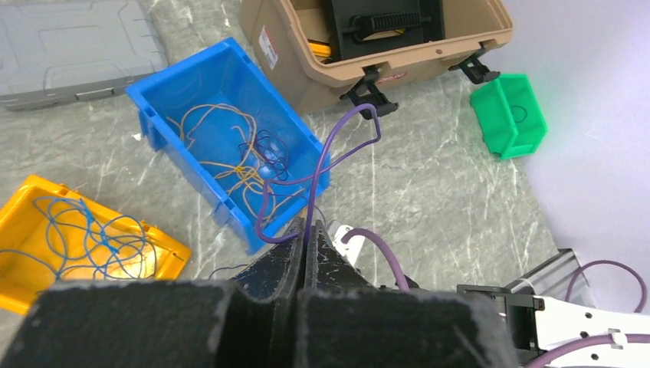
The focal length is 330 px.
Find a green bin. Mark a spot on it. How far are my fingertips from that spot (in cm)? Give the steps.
Where the fingertips would meet: at (310, 225), depth ≈ 14.9 cm
Green bin: at (504, 101), depth ≈ 69.2 cm
Ahead = object depth − fingertip depth = 69.2 − 14.9 = 54.3 cm
Right of the fingertips ≈ 38.6 cm
Down from the fingertips ≈ -19.5 cm
Total distance = √(ahead² + right² + down²) = √(54.3² + 38.6² + (-19.5)²) = 69.4 cm
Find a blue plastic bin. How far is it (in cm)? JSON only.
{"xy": [218, 77], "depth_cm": 47.2}
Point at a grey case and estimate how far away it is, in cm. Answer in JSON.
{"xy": [80, 47], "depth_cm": 41.3}
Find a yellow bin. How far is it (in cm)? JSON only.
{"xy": [25, 275], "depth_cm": 37.0}
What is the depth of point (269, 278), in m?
0.081
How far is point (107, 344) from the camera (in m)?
0.030
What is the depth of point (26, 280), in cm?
37.0
